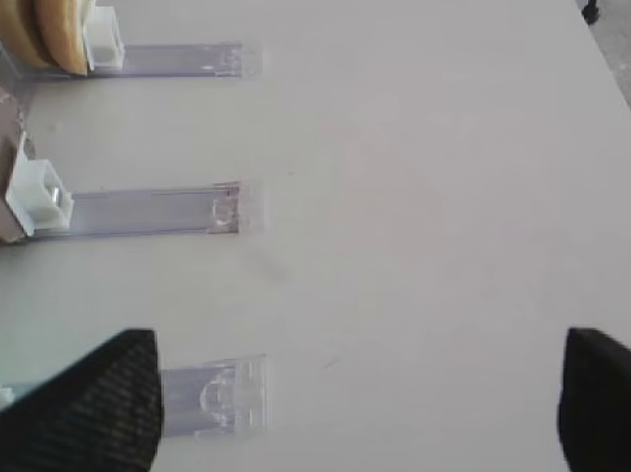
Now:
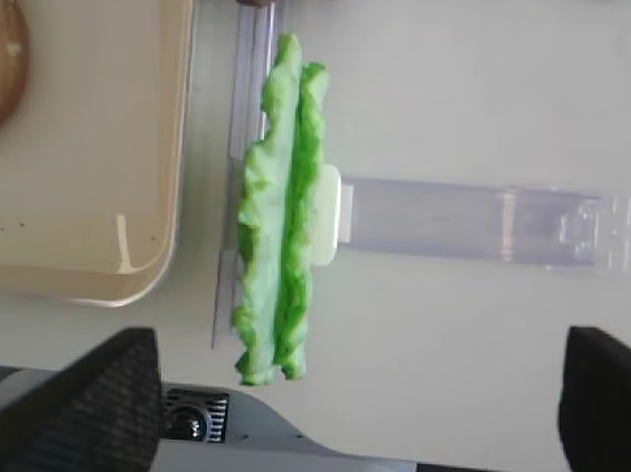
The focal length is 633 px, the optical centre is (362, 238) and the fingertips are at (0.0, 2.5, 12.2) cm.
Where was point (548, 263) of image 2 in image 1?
[197, 430]
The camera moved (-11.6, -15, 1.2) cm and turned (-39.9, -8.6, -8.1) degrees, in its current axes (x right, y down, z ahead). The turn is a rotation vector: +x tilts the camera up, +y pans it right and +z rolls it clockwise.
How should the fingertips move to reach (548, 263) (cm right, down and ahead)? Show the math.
In image 1: (197, 430)
Lens distortion: small
Corrected for the turn = (197, 430) rotated by (39.9, 8.6, 8.1) degrees = (300, -49)
Shift in y = -49 - 263 = -312 px
Pixels from centre = -49 - 238 = -287 px
Depth = (focal length * move down - pixels from centre * move ahead) / shift = (633 * (-15) - (-287) * 1.2) / (-312) = (-9495 - (-344.4)) / (-312) = -9150.6 / (-312) = 29.3 cm
Right of the camera = (x - centre x) * depth / focal length = (548 - 362) * 29.3 / 633 = 8.6 cm
Down from the camera = (y - centre y) * depth / focal length = (263 - 238) * 29.3 / 633 = 1.2 cm
From the fingertips = (right, down, depth) - fingertips = (8.6, 1.2, 29.3) - (0.0, 2.5, 12.2) = (8.6, -1.3, 17.1) cm
Between the fingers? no
